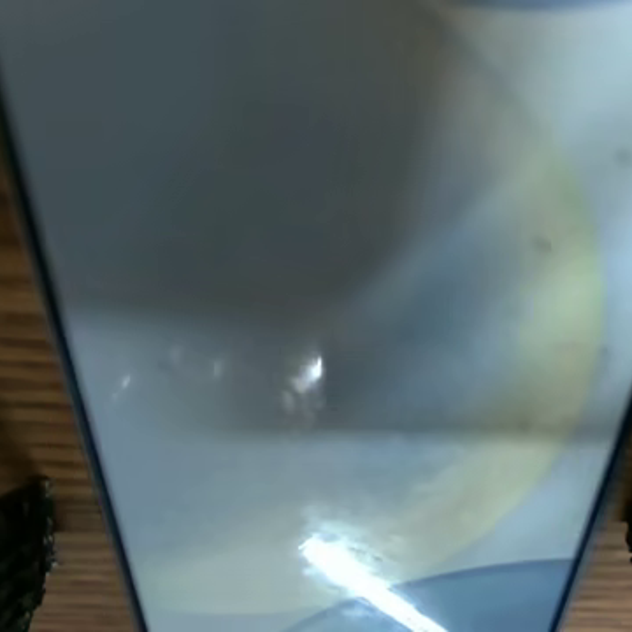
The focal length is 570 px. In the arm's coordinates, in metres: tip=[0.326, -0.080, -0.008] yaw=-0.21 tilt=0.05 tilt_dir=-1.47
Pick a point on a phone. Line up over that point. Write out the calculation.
Phone: at (367, 193)
Where the gripper would land: (321, 514)
Offset right in the picture ≈ 0.005 m
Offset up in the picture ≈ 0.056 m
Picture right, in the arm's axes = (cos(yaw), sin(yaw)) = (cos(-0.21), sin(-0.21)) = (0.978, -0.208)
Picture up, in the arm's axes = (-sin(yaw), cos(yaw)) = (0.208, 0.978)
Move = offset right × picture right + offset up × picture up = 0.005 × (0.978, -0.208) + 0.056 × (0.208, 0.978) = (0.017, 0.054) m
Target = tip + move = (0.326, -0.080) + (0.017, 0.054) = (0.343, -0.026) m
Distance to move = √(0.017² + 0.054²) = 0.057 m
Lined up before the move (within 0.02 m)? 0.057 ≥ 0.02, so no
